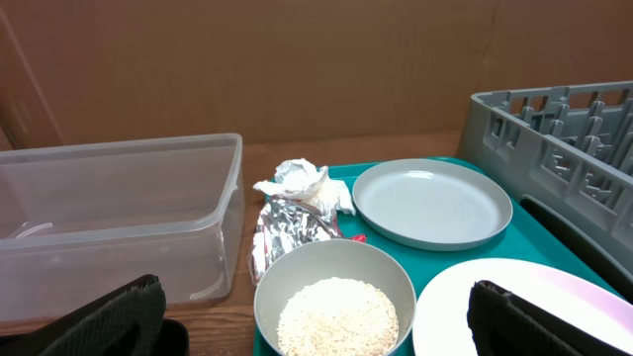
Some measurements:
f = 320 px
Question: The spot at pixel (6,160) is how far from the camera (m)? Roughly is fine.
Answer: Approximately 0.38 m.

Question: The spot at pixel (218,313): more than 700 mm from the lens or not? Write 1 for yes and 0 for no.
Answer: 0

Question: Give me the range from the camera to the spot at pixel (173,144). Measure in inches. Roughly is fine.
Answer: Around 15 in.

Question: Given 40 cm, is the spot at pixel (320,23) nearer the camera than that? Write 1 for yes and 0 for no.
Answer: 0

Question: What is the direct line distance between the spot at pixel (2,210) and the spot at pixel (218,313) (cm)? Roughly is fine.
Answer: Estimated: 32 cm.

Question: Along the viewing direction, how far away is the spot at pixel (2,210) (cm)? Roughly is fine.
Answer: Roughly 39 cm from the viewpoint.

